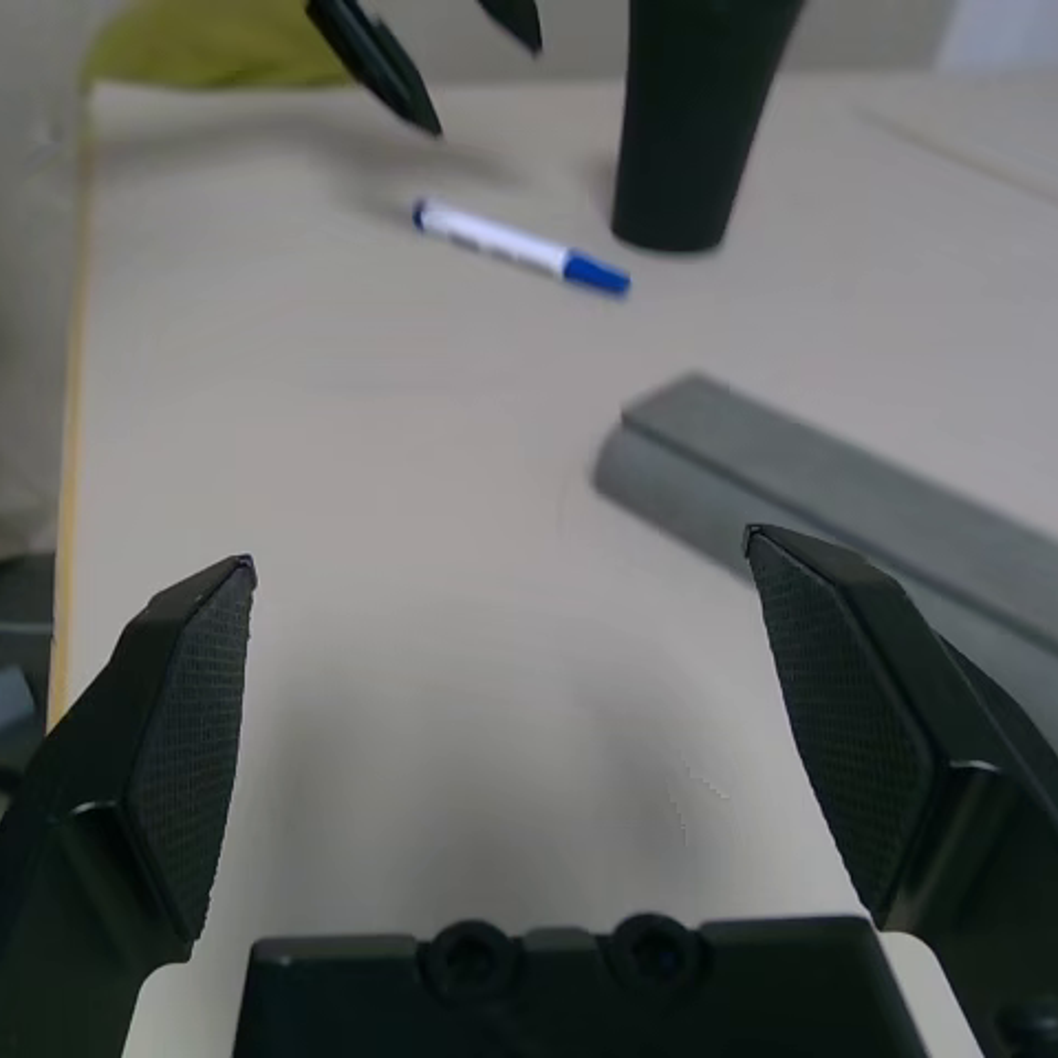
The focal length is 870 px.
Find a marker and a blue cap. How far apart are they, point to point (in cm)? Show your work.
Marker: pixel (435, 219), depth ≈ 43.3 cm
Blue cap: pixel (583, 270), depth ≈ 40.0 cm
Offset across the image ≈ 7.7 cm
Depth offset = 43.3 - 40.0 = 3.3 cm
Total distance = √(offset across the image² + depth offset²) = √(7.7² + 3.3²) = 8.4 cm
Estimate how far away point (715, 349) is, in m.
0.370
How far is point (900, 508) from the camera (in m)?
0.240
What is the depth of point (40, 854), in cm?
7.5
